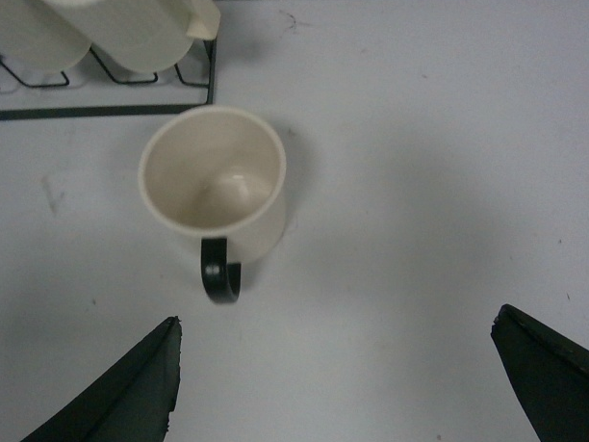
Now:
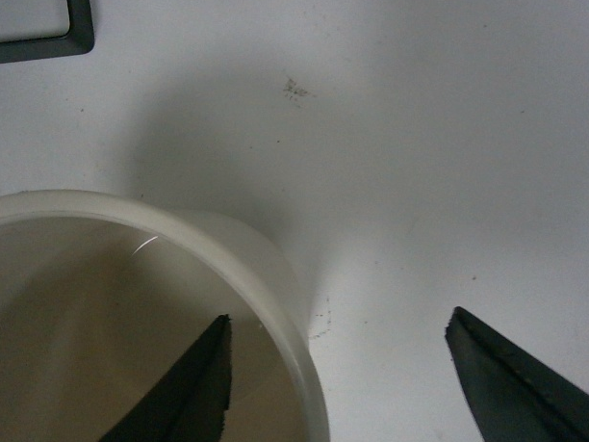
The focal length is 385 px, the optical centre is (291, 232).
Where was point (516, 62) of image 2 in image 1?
[385, 128]
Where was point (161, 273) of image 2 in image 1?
[216, 199]
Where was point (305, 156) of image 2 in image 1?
[290, 156]
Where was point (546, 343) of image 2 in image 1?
[403, 246]
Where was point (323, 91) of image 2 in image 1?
[301, 133]
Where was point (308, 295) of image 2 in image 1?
[285, 213]
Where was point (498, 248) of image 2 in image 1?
[377, 200]
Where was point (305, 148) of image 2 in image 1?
[291, 153]
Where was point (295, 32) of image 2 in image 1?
[291, 111]
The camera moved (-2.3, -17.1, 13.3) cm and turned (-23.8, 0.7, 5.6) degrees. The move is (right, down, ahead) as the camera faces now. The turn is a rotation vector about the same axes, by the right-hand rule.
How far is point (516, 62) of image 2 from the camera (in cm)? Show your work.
In image 1: (385, 128)
Lens distortion: small
Corrected for the turn = (385, 128) rotated by (23.8, -0.7, -5.6) degrees = (380, -90)
Parallax in y = -90 - 62 = -152 px
Pixels from centre = -90 - 232 = -322 px
Depth = (focal length * move down - pixels from centre * move ahead) / parallax = (385 * (-17.1) - (-322) * 13.3) / (-152) = (-6583.5 - (-4282.6)) / (-152) = -2300.9 / (-152) = 15.1 cm
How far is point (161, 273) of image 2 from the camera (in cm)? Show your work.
In image 1: (216, 199)
Lens distortion: small
Corrected for the turn = (216, 199) rotated by (23.8, -0.7, -5.6) degrees = (189, 31)
Parallax in y = 31 - 273 = -242 px
Pixels from centre = 31 - 232 = -201 px
Depth = (focal length * move down - pixels from centre * move ahead) / parallax = (385 * (-17.1) - (-201) * 13.3) / (-242) = (-6583.5 - (-2673.3)) / (-242) = -3910.2 / (-242) = 16.2 cm
